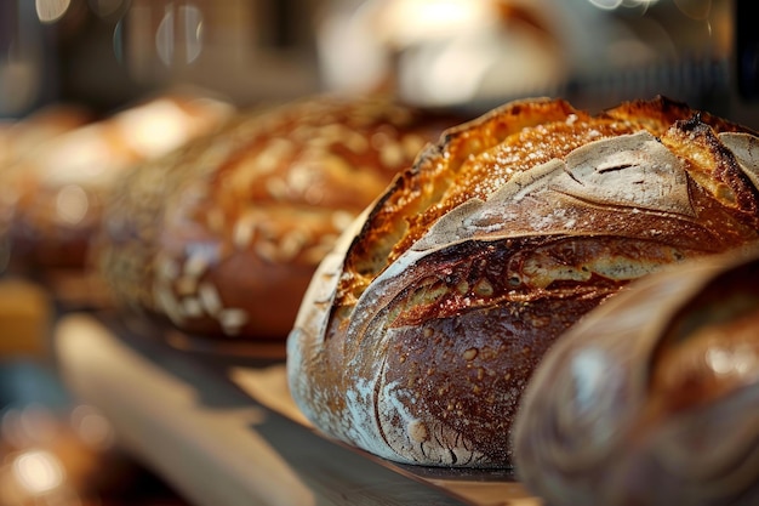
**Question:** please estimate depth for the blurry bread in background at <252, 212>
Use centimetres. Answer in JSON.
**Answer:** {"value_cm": 95.7}

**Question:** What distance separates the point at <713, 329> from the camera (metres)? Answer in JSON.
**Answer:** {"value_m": 0.589}

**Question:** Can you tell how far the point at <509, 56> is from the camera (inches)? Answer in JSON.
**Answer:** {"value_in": 49.1}

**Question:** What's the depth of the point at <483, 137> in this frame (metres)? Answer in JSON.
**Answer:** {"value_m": 0.745}

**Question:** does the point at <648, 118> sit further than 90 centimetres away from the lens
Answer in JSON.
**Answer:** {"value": false}

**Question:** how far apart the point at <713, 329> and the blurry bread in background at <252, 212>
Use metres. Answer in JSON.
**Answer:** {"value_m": 0.425}

